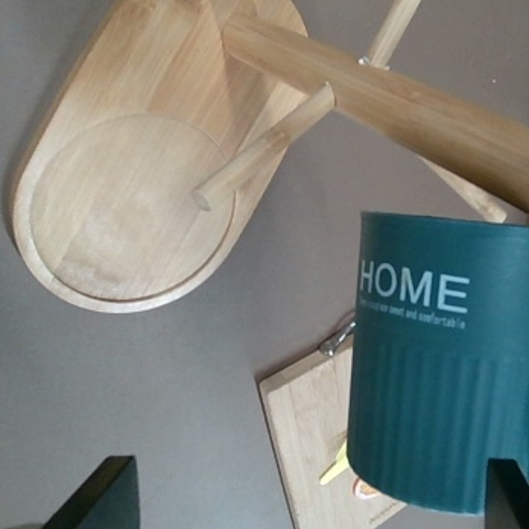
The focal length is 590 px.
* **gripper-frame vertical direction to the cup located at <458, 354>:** Up.
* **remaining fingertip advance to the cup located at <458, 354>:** 0.025 metres.
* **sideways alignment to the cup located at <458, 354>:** Right by 0.045 metres.
